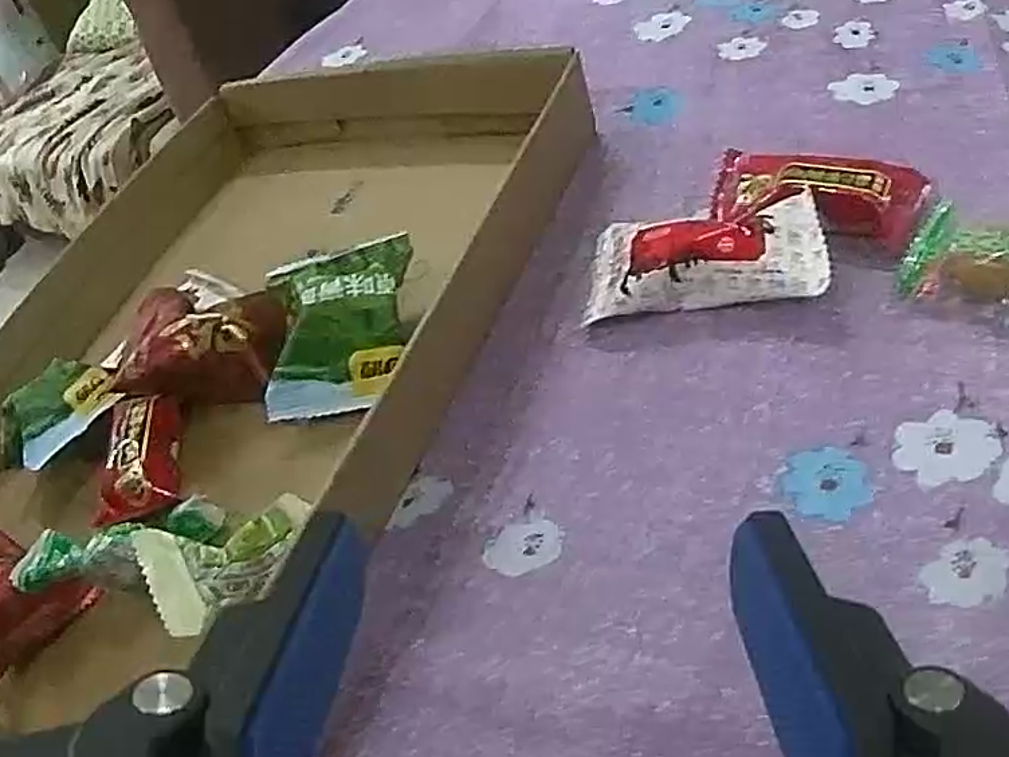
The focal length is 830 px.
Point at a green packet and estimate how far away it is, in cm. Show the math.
Location: (341, 353)
Opposite edges: (337, 413), (338, 252)
Size in the image = √((338 − 337)² + (413 − 252)²) = 161 px
Real size ≈ 4.9 cm
Distance from the camera = focal length × real size / size in the image = 830 × 4.9 / 161 = 25.3 cm
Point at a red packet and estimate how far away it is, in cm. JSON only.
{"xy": [863, 196], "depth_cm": 22.3}
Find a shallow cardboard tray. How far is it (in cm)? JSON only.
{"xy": [460, 153], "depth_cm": 32.9}
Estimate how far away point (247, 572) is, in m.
0.184
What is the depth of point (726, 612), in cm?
16.7
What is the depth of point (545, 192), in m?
0.276
